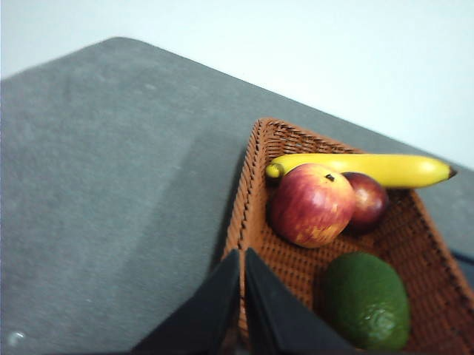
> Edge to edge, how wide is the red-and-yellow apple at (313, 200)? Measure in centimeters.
The red-and-yellow apple at (313, 200) is approximately 6.6 cm in width.
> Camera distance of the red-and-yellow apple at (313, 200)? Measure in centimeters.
The depth of the red-and-yellow apple at (313, 200) is 27.5 cm.
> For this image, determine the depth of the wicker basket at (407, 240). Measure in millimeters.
The range from the camera to the wicker basket at (407, 240) is 333 mm.
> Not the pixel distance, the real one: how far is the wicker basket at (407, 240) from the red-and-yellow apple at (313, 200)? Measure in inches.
As the crow flies, the wicker basket at (407, 240) to the red-and-yellow apple at (313, 200) is 5.0 in.
